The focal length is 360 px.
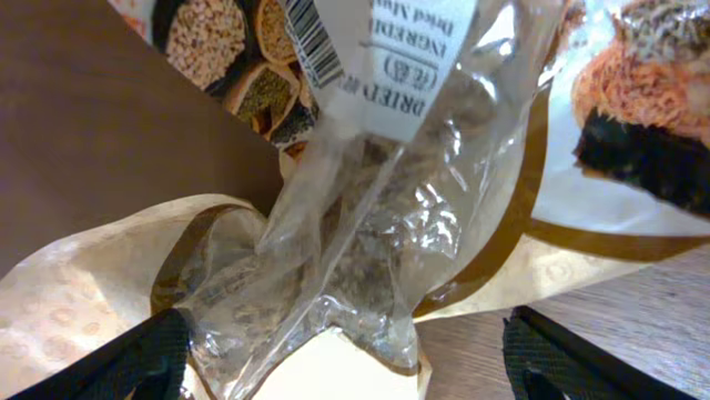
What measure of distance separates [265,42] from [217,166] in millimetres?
51

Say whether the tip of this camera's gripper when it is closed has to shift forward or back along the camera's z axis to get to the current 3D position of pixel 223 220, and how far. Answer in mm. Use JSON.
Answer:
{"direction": "forward", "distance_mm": 35}

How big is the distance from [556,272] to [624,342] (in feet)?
0.110

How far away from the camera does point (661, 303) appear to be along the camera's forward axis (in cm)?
11.4

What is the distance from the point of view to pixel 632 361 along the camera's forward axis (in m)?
0.120

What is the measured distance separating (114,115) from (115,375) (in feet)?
0.405

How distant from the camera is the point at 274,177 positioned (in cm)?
13.8

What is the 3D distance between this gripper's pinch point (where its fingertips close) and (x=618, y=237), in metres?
0.087

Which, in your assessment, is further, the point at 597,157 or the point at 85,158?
the point at 85,158

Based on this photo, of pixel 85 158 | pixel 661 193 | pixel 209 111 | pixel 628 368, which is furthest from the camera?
pixel 85 158

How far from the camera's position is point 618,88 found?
102 millimetres

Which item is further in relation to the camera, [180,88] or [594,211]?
[180,88]

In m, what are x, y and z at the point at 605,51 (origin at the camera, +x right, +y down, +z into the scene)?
(0.071, -0.042, 0.101)

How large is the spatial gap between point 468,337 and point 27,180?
21.3 centimetres

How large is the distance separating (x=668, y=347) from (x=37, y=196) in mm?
267

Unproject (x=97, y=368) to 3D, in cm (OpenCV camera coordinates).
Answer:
(-4.6, 2.9, 6.3)

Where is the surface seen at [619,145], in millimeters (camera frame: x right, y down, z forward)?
(78, -16, 106)

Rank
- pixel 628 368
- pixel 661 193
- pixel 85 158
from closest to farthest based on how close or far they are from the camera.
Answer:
pixel 628 368 < pixel 661 193 < pixel 85 158

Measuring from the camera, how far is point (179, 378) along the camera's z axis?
3.50 inches

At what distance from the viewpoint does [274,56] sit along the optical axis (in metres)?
0.127

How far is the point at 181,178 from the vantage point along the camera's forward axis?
149mm

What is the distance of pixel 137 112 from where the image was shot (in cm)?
14.7

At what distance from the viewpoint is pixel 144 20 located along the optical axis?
0.446 feet

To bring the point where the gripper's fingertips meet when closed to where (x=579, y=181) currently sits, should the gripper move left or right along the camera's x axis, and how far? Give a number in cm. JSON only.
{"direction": "right", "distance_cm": 7.0}

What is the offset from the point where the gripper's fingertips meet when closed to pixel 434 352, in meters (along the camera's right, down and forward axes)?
(0.031, 0.025, 0.043)
